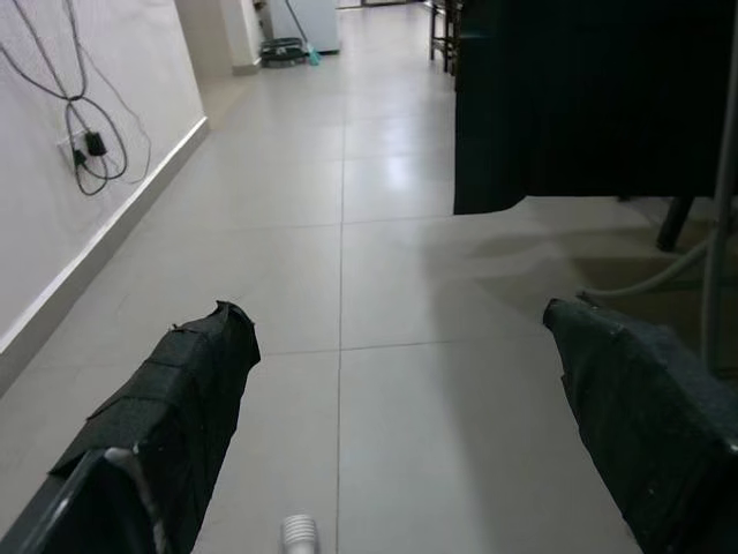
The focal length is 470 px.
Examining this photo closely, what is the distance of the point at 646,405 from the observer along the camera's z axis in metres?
0.07

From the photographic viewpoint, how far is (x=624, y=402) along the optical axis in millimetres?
76

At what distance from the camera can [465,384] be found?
0.91m

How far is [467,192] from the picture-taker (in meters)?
1.03

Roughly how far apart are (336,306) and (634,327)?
1.05 metres

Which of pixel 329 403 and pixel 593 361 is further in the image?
pixel 329 403

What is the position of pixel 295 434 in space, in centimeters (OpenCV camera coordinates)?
(-13.8, 28.5, 84.5)

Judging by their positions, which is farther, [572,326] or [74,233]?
[74,233]

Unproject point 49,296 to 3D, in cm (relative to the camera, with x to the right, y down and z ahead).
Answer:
(-76.2, 4.5, 109.5)

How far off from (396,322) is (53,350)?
0.77 metres

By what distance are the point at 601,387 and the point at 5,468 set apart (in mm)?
1051

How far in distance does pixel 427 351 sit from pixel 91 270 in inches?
36.64

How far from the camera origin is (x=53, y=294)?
1110 mm

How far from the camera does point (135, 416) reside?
2.52 inches

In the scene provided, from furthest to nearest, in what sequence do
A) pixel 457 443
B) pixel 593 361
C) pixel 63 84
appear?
1. pixel 63 84
2. pixel 457 443
3. pixel 593 361

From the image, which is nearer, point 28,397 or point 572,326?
point 572,326

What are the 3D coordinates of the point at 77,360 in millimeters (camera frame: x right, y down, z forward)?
(-638, 181, 1008)

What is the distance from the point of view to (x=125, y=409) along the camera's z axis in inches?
2.59

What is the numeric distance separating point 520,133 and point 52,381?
3.595ft

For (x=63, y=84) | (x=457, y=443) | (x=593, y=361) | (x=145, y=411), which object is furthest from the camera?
(x=63, y=84)

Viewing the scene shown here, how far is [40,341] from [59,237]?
0.27 m

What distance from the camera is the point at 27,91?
3.556ft

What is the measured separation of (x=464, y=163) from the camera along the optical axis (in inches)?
38.78
